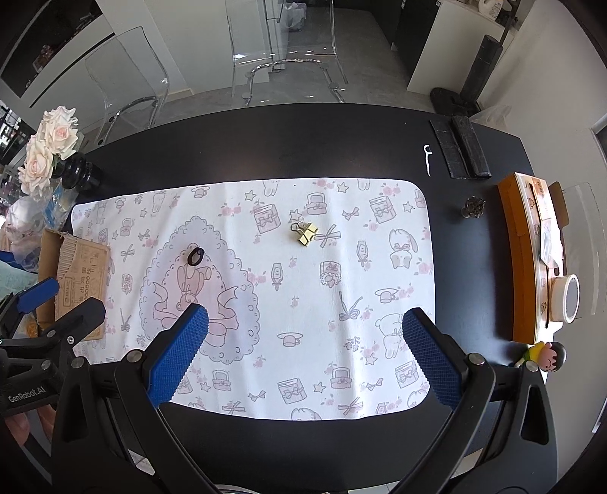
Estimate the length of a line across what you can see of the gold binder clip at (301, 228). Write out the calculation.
Real size ≈ 3.6 cm
Endpoints: (294, 223), (313, 238)
Size in pixels = sqrt((313 - 294)^2 + (238 - 223)^2) = 24 px
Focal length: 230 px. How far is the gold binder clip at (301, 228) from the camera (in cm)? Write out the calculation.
Depth = focal length * real size / size in pixels = 230 * 3.6 / 24 = 34.5 cm
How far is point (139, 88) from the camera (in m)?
1.08
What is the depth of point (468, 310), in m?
0.30
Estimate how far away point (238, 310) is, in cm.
31.6
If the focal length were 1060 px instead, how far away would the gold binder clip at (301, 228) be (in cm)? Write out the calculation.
Depth = focal length * real size / size in pixels = 1060 * 3.6 / 24 = 159.0 cm
